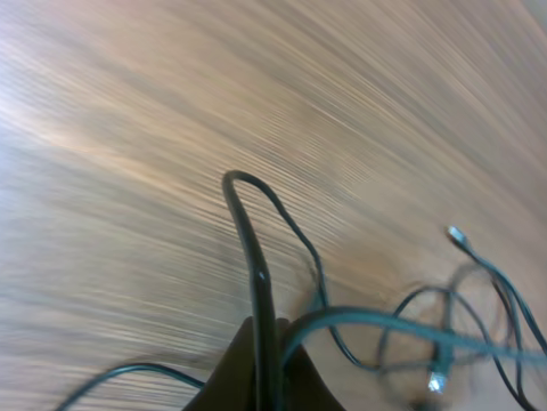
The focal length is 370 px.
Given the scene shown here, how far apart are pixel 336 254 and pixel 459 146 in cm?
17.6

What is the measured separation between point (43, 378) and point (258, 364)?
141mm

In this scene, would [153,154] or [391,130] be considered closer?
[153,154]

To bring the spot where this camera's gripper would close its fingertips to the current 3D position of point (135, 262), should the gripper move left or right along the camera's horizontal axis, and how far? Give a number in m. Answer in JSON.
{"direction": "left", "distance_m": 0.068}

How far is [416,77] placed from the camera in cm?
31.4

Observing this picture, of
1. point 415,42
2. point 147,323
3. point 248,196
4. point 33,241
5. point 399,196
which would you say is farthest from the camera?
point 415,42

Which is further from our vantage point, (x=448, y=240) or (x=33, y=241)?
(x=448, y=240)

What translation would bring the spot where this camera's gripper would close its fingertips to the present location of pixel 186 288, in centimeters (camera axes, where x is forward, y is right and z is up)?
(10.2, -4.5, -1.0)

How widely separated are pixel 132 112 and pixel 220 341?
5.19 inches

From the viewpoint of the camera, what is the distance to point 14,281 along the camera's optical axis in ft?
0.520

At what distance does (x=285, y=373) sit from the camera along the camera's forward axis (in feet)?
0.212

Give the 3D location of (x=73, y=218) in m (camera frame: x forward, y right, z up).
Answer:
(0.172, -0.094, -0.006)

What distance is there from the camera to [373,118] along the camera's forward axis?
28.3cm

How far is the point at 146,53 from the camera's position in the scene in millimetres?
197

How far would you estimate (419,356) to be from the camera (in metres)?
0.288

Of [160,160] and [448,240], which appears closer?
[160,160]

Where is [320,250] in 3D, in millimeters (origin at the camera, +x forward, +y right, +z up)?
(246, 31, -30)

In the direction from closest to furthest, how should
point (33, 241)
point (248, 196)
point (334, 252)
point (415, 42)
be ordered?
point (33, 241) → point (248, 196) → point (334, 252) → point (415, 42)

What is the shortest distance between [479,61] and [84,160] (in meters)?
0.373

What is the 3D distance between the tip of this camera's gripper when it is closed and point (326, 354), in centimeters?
16.4

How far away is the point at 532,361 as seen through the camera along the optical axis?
37.5cm

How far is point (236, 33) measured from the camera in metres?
0.227

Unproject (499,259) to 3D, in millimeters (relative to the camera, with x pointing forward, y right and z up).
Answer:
(358, 220, -53)

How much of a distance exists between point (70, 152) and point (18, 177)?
0.024 metres

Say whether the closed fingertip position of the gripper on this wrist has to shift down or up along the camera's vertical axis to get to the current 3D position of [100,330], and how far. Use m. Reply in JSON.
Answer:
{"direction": "down", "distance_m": 0.025}

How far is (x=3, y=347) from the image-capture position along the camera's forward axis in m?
0.155

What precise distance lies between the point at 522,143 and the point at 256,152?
33.1cm
